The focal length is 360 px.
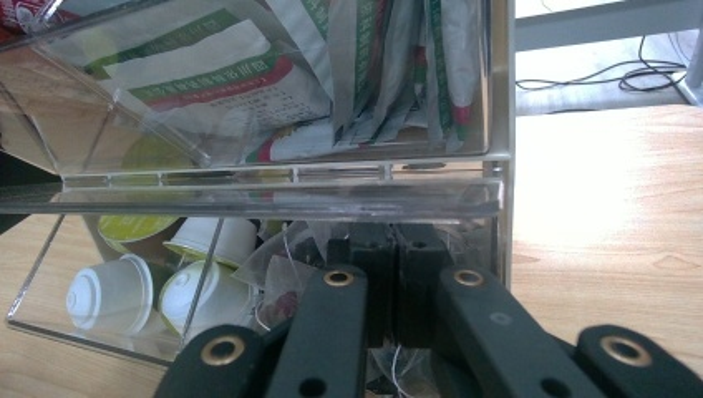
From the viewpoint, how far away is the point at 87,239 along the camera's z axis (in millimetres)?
237

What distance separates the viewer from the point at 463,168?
0.127 m

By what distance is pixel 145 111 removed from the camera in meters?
0.134

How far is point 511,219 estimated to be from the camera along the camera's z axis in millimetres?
123

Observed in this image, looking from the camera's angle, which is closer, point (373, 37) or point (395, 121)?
point (373, 37)

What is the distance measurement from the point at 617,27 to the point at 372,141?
1.850m

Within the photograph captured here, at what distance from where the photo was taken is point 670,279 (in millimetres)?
210

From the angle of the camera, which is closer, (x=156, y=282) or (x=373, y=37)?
(x=373, y=37)

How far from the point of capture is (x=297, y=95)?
0.125 meters

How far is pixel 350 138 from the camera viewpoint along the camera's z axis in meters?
0.141

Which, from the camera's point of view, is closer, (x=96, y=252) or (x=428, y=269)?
(x=428, y=269)

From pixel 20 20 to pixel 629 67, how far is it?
2.273 metres

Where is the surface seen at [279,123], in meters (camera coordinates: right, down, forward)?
(-0.030, -0.031, 0.151)

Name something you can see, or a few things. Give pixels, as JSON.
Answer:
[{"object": "clear organizer", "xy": [249, 194]}]

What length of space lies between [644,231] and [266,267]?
0.248 metres

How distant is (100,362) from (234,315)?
0.496 feet

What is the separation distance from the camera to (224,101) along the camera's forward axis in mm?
125

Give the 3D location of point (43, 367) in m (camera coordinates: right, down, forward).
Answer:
(-0.236, 0.130, 0.275)
